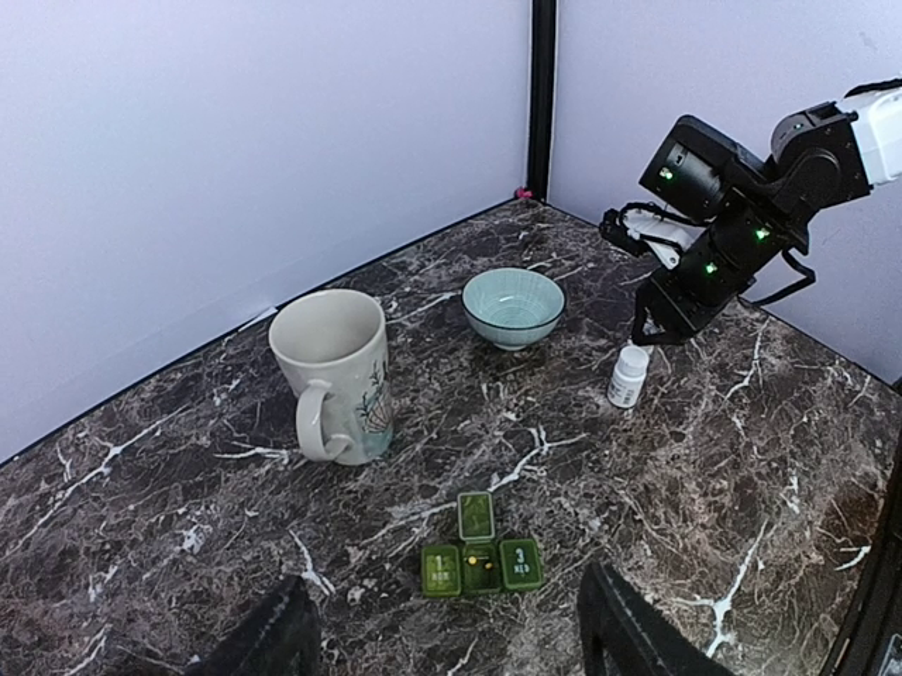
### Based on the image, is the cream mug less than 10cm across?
Yes.

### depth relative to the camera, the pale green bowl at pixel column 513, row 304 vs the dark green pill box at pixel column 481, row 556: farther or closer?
farther

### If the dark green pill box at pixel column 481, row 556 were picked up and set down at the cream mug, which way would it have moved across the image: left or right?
left

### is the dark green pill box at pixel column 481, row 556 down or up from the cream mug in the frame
down

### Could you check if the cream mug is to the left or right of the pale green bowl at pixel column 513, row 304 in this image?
left

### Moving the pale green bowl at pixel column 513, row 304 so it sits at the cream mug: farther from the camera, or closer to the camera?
closer

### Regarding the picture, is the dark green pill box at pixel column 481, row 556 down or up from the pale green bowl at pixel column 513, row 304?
down

